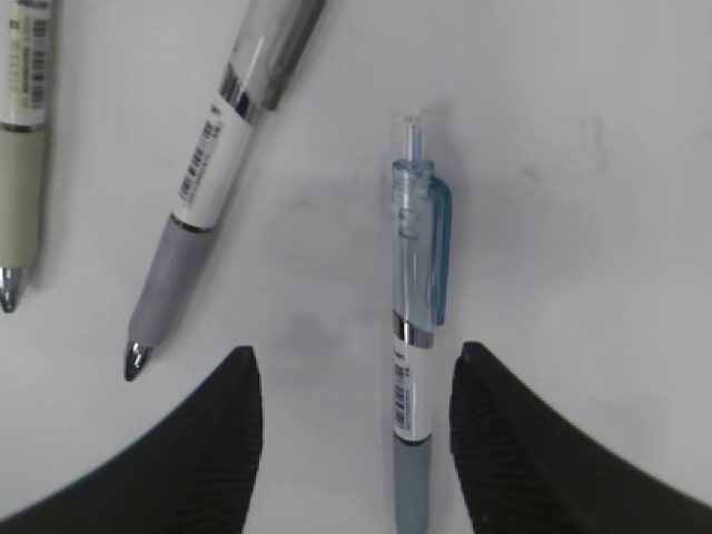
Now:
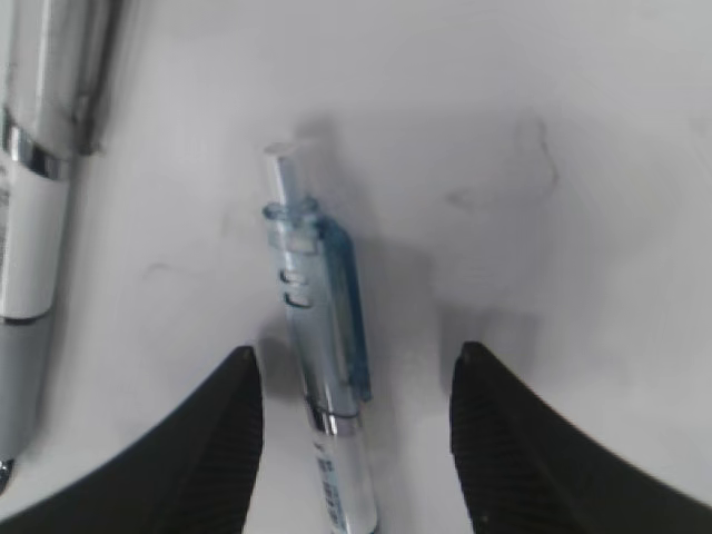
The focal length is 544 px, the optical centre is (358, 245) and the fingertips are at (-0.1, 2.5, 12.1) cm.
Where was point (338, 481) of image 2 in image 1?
[412, 386]
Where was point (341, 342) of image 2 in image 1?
[431, 272]
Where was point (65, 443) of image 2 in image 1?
[191, 344]
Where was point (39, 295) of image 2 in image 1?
[211, 212]
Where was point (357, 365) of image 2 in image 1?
[438, 294]
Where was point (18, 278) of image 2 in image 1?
[204, 195]
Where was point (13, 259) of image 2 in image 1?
[207, 180]
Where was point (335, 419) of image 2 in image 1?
[416, 332]
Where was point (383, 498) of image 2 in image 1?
[436, 413]
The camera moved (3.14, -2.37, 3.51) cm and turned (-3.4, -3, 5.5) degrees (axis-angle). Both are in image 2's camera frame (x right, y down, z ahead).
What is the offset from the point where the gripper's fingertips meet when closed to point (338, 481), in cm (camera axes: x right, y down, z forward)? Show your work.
Match in image 1: (412, 386)
Lens distortion: small
Corrected for the turn = (412, 386) rotated by (3.4, 3, -5.5) degrees = (452, 346)
Disparity in y = 346 - 481 = -135 px
Pixels from centre = 346 - 245 = 101 px
Depth = (focal length * move down - pixels from centre * move ahead) / disparity = (544 * (-2.37) - 101 * 3.51) / (-135) = (-1289.28 - 354.51) / (-135) = -1643.79 / (-135) = 12.2 cm
Right of the camera = (x - centre x) * depth / focal length = (338 - 358) * 12.2 / 544 = -0.4 cm
Down from the camera = (y - centre y) * depth / focal length = (481 - 245) * 12.2 / 544 = 5.3 cm
Offset = (right, down, depth) - fingertips = (-0.4, 5.3, 12.2) - (-0.1, 2.5, 12.1) = (-0.3, 2.8, 0.1) cm
If I closed now, would that point be between the fingertips? no
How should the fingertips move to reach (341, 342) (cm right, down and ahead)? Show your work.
Match in image 1: (431, 272)
Lens distortion: small
Corrected for the turn = (431, 272) rotated by (3.4, 3, -5.5) degrees = (461, 231)
Disparity in x = 461 - 341 = 120 px
Pixels from centre = 461 - 358 = 103 px
Depth = (focal length * move right - pixels from centre * move ahead) / disparity = (544 * 3.14 - 103 * 3.51) / 120 = (1708.16 - 361.53) / 120 = 1346.63 / 120 = 11.2 cm
Right of the camera = (x - centre x) * depth / focal length = (341 - 358) * 11.2 / 544 = -0.3 cm
Down from the camera = (y - centre y) * depth / focal length = (342 - 245) * 11.2 / 544 = 2.0 cm
Offset = (right, down, depth) - fingertips = (-0.3, 2.0, 11.2) - (-0.1, 2.5, 12.1) = (-0.2, -0.5, -0.9) cm
If I closed now, would that point be between the fingertips? yes
